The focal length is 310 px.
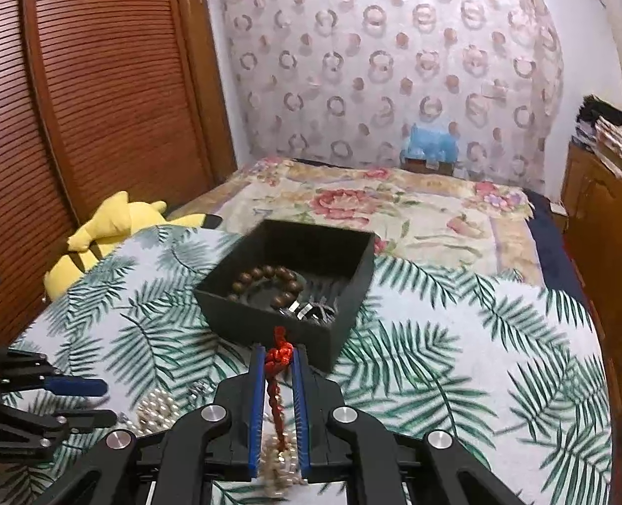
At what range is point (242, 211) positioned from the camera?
3.667ft

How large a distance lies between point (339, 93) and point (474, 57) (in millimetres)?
960

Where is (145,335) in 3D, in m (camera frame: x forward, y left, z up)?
(0.281, 0.173, -0.086)

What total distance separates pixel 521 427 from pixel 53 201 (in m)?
1.194

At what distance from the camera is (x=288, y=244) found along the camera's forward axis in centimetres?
33.7

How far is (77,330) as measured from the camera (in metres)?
0.290

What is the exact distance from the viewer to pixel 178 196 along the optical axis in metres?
1.258

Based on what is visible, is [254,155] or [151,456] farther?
[254,155]

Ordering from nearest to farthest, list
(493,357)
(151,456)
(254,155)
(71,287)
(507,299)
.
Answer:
(151,456) → (493,357) → (507,299) → (71,287) → (254,155)

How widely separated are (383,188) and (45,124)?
1.283 meters

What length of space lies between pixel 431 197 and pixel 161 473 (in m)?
1.253

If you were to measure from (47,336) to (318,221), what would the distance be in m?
0.877

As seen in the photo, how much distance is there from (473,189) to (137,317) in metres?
1.326

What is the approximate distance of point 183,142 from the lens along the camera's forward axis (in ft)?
4.035

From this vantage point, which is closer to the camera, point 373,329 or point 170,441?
point 170,441

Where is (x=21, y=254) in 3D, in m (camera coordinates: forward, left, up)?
(0.640, 0.895, 0.021)

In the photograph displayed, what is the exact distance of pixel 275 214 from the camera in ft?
3.711

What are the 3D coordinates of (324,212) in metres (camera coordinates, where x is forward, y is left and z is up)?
(1.104, -0.048, 0.143)

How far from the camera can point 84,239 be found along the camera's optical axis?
62.1cm

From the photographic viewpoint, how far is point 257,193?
49.93 inches

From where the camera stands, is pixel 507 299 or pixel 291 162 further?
pixel 291 162

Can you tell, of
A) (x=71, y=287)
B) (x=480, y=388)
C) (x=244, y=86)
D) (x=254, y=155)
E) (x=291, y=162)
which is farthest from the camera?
(x=254, y=155)

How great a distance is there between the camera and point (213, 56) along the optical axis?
1.911 meters
